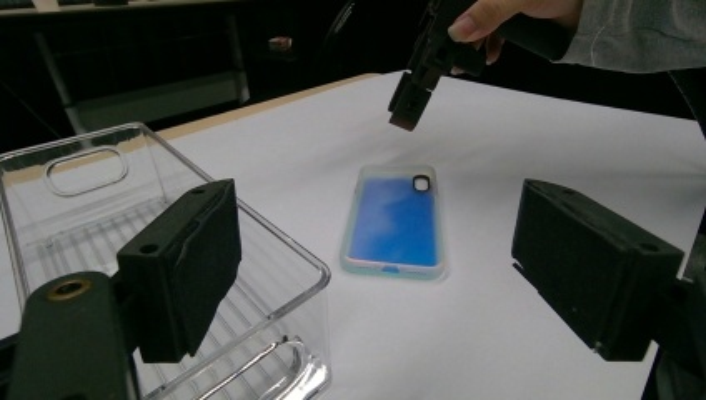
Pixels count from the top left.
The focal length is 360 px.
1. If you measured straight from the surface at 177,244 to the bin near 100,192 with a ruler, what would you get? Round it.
Around 30 centimetres.
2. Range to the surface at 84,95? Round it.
It's about 154 centimetres away.
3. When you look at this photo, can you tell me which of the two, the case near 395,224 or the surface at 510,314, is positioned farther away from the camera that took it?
The case near 395,224, I'd say.
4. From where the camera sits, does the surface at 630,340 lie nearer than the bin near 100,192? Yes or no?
Yes.
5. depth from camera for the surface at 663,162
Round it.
39 centimetres from the camera.
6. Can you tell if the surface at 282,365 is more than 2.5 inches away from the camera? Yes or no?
Yes.
